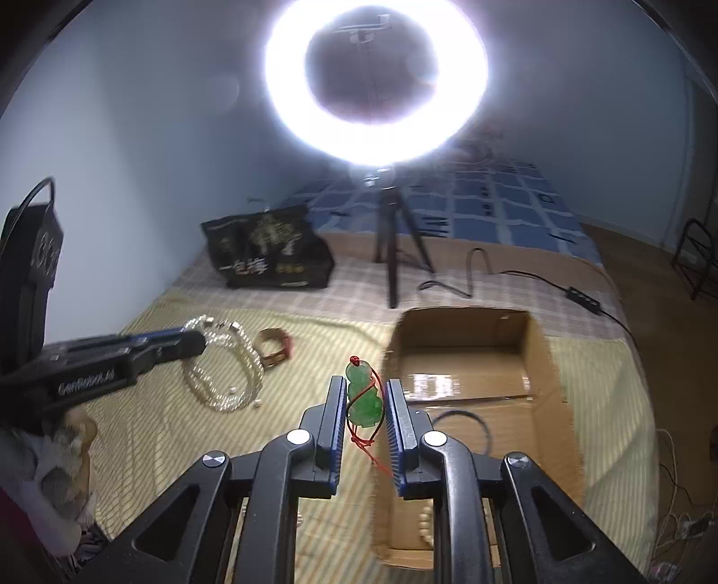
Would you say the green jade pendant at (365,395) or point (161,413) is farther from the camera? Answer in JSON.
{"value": "point (161,413)"}
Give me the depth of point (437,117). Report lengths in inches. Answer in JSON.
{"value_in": 10.1}
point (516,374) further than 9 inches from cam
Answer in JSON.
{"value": true}
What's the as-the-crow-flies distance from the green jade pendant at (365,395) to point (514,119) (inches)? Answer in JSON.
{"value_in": 63.7}
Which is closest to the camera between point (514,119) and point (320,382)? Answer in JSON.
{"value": "point (320,382)"}
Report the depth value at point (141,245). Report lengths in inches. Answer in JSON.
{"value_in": 18.8}
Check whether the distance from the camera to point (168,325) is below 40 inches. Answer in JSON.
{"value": true}
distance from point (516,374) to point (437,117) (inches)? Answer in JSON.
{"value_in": 12.6}
